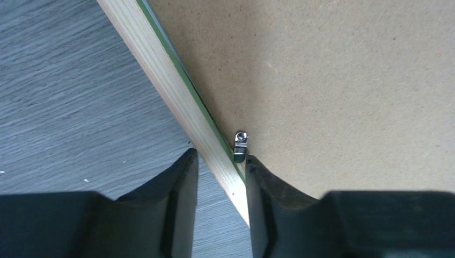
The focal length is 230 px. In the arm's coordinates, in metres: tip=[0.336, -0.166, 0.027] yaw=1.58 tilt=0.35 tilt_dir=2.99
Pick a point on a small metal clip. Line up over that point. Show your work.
Small metal clip: pixel (241, 142)
Going straight down, the gripper lands at: (222, 158)
Gap right in the image ≈ 0.012 m
Gap up in the image ≈ 0.009 m
Image right, in the arm's axes = (cos(yaw), sin(yaw)) = (cos(1.58), sin(1.58)) = (-0.009, 1.000)
Image up, in the arm's axes = (-sin(yaw), cos(yaw)) = (-1.000, -0.009)
Move = gap right · image right + gap up · image up = 0.012 · (-0.009, 1.000) + 0.009 · (-1.000, -0.009) = (-0.009, 0.012) m
Target = tip + move = (0.336, -0.166) + (-0.009, 0.012) = (0.327, -0.154) m
Length of the move = √((-0.009)² + 0.012²) = 0.015 m
Lined up already (within 0.02 m)? 0.015 < 0.02, so yes
